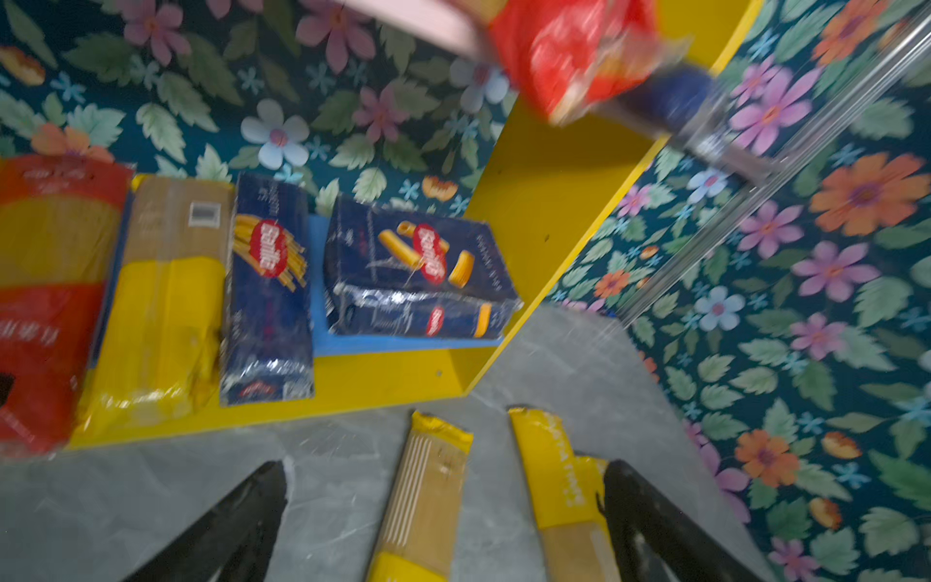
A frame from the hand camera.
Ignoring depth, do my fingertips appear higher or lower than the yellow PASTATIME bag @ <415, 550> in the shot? higher
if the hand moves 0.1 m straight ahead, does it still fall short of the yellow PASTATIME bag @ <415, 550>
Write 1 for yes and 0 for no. 1
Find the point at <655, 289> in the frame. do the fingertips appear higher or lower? lower
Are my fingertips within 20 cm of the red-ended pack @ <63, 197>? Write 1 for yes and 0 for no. 0
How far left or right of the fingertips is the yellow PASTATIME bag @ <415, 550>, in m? left 0.030 m
